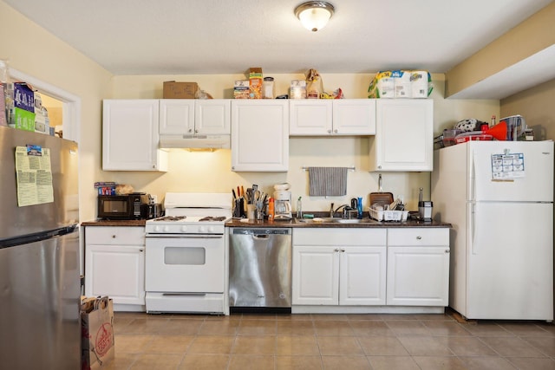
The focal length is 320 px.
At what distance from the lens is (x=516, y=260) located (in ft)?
9.13

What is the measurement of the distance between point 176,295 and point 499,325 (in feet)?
9.62

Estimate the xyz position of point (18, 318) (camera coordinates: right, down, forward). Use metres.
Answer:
(-1.07, 0.55, 1.31)

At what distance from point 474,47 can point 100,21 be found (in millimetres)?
3183

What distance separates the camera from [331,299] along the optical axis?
9.78 feet

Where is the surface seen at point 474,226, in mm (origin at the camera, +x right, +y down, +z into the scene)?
(1740, 367, 2791)

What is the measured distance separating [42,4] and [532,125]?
14.0ft

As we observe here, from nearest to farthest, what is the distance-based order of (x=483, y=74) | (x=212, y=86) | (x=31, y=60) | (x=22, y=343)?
1. (x=22, y=343)
2. (x=31, y=60)
3. (x=483, y=74)
4. (x=212, y=86)

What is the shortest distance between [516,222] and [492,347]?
108cm

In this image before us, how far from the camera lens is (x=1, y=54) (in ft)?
7.11

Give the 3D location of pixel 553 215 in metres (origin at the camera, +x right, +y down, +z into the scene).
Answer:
(2.43, 0.27, 2.79)

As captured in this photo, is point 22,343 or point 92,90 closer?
point 22,343

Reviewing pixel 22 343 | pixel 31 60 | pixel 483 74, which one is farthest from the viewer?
pixel 483 74

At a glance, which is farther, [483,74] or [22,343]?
[483,74]

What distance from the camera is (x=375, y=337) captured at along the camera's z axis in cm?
259

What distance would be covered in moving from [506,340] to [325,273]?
151 cm

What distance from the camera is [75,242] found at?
1709 mm

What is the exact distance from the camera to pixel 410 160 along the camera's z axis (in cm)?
325

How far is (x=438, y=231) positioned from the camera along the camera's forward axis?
299cm

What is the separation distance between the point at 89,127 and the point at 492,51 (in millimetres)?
3827

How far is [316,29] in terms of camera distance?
2318 mm

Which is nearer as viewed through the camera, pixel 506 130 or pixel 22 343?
pixel 22 343

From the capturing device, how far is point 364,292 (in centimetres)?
299
